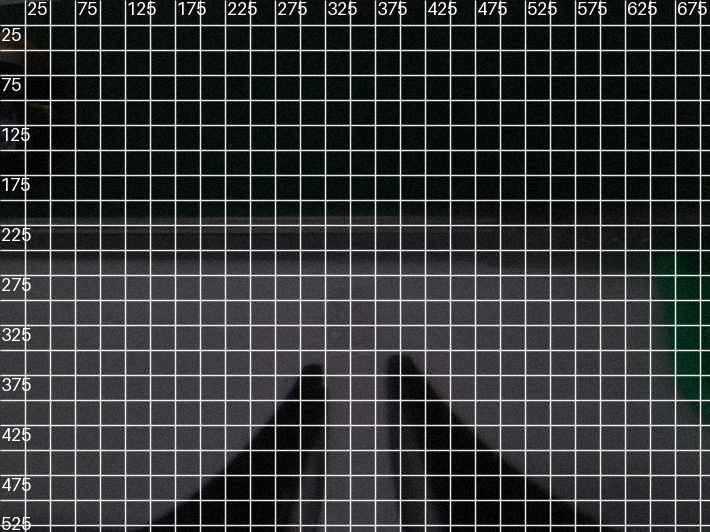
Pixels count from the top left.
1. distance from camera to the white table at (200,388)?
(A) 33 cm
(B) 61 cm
A
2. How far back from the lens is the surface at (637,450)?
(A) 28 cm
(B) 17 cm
A
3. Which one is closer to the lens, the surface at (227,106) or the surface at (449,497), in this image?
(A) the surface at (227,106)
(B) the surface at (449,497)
B
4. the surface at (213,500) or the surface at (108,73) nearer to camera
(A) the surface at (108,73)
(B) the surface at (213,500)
B
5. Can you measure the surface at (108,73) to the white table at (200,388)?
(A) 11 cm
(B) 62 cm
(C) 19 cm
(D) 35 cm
C
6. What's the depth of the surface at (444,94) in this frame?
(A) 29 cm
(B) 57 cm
A
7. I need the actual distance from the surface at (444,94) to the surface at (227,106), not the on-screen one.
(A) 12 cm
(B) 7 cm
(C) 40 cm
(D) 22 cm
A
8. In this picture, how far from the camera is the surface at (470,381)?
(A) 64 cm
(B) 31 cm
B
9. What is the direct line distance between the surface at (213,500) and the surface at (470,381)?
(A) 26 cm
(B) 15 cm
A
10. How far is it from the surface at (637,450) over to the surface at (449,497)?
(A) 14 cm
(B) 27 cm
B
